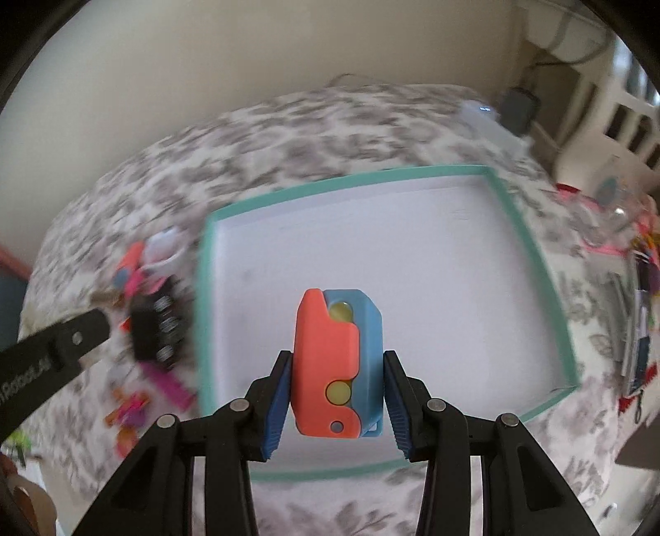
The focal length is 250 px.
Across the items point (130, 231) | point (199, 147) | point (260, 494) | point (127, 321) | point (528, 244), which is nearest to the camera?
point (260, 494)

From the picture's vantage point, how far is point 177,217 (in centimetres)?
25.4

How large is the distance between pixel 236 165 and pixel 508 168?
1.178 feet

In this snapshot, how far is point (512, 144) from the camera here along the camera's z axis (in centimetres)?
24.1

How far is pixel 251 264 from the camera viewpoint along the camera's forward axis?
226 millimetres

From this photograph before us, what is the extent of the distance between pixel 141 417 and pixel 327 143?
14.95 inches

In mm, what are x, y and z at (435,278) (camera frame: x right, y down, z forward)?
(85, -10, 201)

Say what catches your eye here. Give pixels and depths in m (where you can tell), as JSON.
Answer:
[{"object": "tray", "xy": [531, 255], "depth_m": 0.179}, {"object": "charger", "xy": [515, 106]}]

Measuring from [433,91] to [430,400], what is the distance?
485mm

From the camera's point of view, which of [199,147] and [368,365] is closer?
[368,365]

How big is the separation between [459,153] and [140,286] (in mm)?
407

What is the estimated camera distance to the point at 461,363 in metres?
0.174

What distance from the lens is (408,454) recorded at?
64 millimetres

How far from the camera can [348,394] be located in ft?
0.331

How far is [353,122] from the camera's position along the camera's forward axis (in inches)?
11.61

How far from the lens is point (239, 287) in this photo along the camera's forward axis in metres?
0.219

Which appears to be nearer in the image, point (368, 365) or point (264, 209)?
point (368, 365)

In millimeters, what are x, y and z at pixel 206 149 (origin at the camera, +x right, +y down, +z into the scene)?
(-201, -222, 318)
